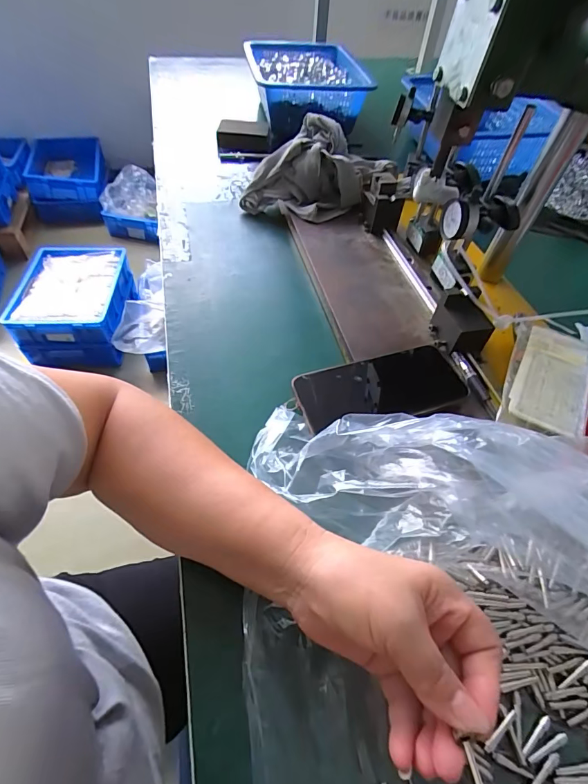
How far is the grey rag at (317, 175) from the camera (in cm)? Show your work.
Opposite edges: (337, 122), (248, 214)
Physical size ≈ 19.3 cm
Size in pixels = √((337 - 248)² + (214 - 122)²) = 128 px
Focal length ≈ 400 px
Depth = focal length × physical size / size in pixels = 400 × 19.3 / 128 = 60.3 cm
